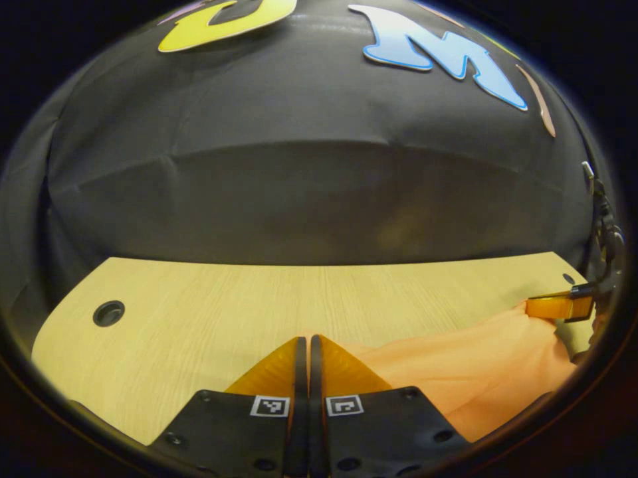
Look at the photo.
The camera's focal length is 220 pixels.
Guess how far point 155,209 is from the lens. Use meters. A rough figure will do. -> 0.27 m.
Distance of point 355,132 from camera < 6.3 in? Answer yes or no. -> No.
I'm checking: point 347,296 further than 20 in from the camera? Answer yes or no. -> No.
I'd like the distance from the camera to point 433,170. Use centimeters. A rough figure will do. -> 26 cm.
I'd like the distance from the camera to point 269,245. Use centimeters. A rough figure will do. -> 30 cm.
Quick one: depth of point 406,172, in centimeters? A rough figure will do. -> 27 cm.
